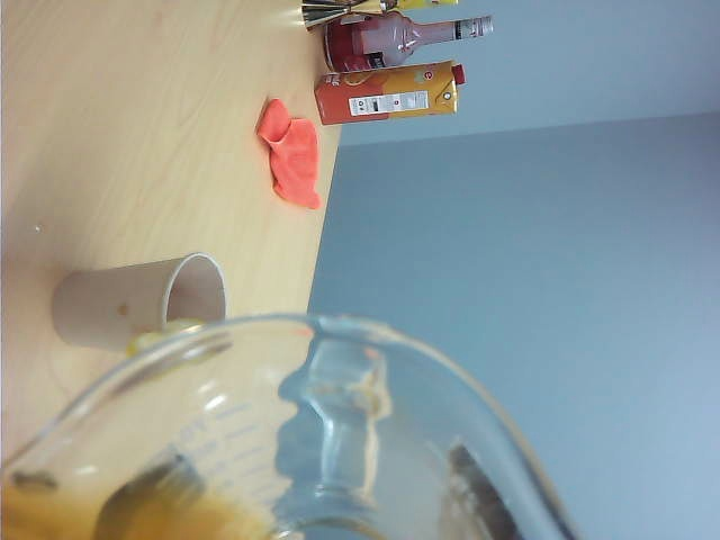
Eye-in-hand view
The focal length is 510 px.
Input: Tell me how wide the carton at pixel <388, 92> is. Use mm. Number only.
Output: 77
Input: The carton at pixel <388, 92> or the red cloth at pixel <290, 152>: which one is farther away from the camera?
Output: carton
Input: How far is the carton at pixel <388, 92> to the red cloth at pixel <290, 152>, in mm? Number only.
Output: 239
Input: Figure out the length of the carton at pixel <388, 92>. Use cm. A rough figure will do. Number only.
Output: 23
